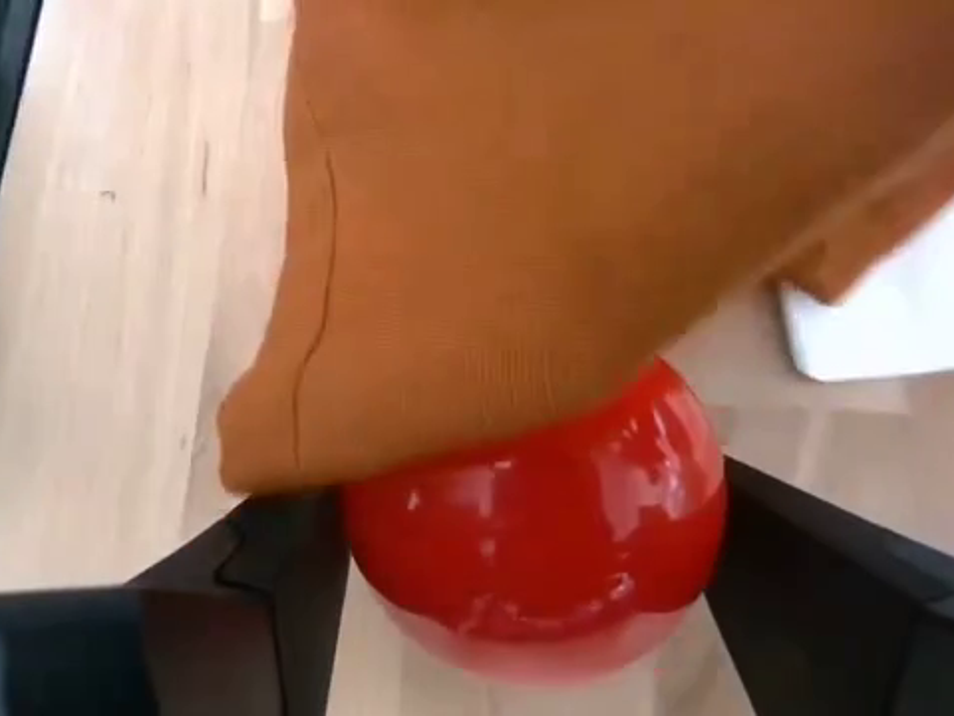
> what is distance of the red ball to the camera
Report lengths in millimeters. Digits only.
73
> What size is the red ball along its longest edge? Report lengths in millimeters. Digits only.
45
